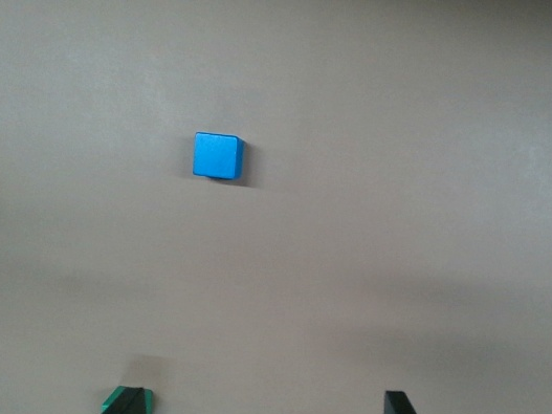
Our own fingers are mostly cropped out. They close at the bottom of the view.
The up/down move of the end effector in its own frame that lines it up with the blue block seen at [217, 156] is 13.5 cm up.
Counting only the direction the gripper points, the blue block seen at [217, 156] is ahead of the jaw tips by 32.1 cm.
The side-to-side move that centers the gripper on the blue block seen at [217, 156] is 7.7 cm to the left.
